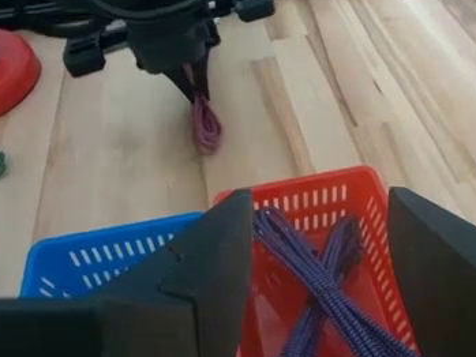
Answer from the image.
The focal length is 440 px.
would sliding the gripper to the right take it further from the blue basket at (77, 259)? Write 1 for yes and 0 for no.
1
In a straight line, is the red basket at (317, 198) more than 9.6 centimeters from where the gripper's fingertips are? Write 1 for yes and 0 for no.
1
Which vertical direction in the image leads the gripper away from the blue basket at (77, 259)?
up
